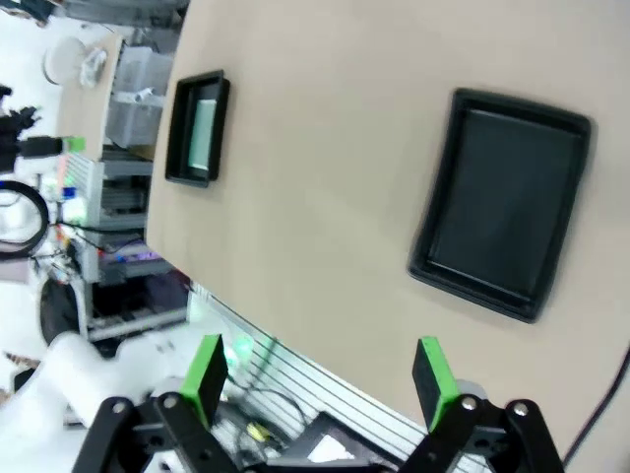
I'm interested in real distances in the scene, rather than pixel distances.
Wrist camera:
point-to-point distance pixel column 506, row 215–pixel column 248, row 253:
14 inches.
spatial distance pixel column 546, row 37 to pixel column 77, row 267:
79 inches.
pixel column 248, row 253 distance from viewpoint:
21 inches.
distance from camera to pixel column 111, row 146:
71 inches.
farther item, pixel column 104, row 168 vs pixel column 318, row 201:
Pixel column 104, row 168.
